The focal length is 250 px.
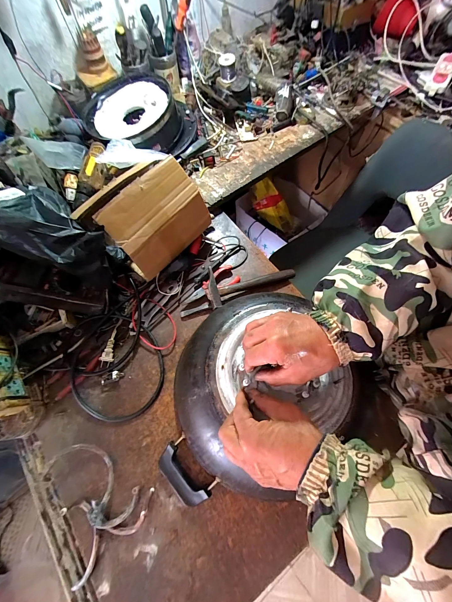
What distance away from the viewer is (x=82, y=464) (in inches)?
17.07

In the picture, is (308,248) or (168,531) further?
(308,248)

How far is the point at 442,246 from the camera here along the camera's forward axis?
10.93 inches

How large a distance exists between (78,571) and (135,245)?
53.8 centimetres

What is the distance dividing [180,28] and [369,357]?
3.716 feet

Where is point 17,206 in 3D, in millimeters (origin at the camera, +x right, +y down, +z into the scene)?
(-366, -165, 437)

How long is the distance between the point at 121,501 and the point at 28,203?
0.548 meters

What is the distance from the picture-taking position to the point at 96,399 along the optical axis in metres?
0.480

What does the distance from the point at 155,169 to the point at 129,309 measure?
288 millimetres

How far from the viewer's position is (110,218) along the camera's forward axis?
1.469 feet

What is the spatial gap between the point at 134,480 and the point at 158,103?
87.5 centimetres

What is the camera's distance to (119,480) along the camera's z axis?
1.390 ft

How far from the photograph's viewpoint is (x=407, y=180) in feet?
3.009

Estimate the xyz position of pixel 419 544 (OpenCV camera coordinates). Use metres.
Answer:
(0.149, 0.188, 0.191)

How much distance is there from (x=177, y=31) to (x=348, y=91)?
1.920 feet

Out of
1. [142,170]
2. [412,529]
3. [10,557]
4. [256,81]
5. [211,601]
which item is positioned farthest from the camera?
[10,557]

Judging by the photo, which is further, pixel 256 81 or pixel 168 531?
pixel 256 81

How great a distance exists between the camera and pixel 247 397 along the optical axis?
327 mm

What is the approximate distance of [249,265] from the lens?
0.607m

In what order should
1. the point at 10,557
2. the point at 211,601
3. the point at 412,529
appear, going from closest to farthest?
the point at 412,529, the point at 211,601, the point at 10,557

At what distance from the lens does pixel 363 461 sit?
0.227 metres

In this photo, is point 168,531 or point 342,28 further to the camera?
point 342,28

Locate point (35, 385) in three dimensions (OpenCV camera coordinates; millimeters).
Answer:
(-366, 162, 472)
